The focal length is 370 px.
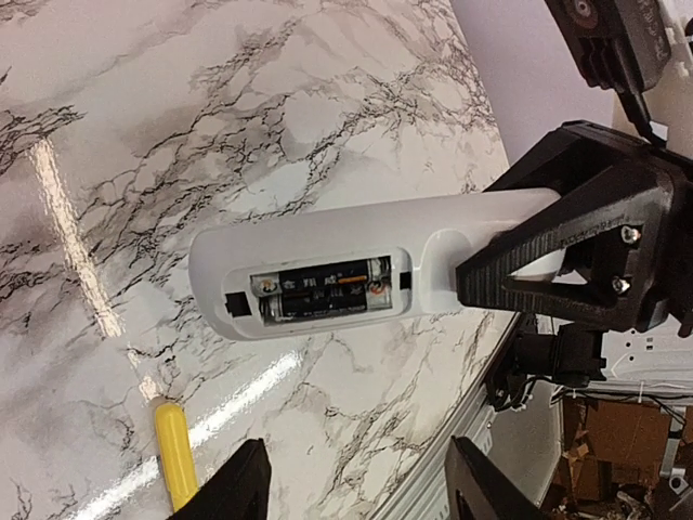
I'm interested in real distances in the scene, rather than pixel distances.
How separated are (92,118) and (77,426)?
169 millimetres

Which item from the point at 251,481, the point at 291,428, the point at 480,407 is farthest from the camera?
the point at 480,407

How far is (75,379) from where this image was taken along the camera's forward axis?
0.148m

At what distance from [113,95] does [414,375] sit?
0.335 m

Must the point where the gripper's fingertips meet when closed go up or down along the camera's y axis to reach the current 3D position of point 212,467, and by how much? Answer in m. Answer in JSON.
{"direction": "down", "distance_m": 0.074}

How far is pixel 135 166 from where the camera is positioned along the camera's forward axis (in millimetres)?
178

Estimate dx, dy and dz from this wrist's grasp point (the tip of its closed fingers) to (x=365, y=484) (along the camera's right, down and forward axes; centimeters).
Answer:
(1.0, 14.0, 19.4)

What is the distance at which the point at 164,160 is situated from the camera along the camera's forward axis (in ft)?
0.623

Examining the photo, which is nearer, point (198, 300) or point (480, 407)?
point (198, 300)

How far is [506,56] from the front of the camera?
1.628 feet

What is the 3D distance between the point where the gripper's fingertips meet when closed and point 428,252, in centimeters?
6.6

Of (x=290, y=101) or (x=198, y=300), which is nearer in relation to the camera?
(x=198, y=300)

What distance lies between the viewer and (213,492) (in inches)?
2.53

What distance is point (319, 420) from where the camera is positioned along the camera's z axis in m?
0.259

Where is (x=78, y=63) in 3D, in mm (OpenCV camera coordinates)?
(-160, -119, 148)

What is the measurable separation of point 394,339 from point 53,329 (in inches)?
10.45

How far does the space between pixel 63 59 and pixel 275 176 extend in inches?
6.47

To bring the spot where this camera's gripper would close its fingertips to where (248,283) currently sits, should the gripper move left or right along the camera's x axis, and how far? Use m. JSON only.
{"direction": "left", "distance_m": 0.034}

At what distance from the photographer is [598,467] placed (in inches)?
79.39

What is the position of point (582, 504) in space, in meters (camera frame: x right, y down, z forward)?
(1.904, 1.968, 2.192)

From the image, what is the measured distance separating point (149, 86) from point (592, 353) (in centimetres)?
53.3

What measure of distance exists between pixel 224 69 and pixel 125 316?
0.173 meters

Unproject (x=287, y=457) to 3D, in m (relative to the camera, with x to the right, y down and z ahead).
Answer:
(-0.047, 0.136, 0.236)

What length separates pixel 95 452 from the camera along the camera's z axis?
14.9cm

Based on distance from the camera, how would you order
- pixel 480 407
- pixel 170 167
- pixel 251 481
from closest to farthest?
pixel 251 481
pixel 170 167
pixel 480 407

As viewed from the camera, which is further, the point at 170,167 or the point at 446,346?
the point at 446,346

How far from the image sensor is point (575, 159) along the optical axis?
0.125m
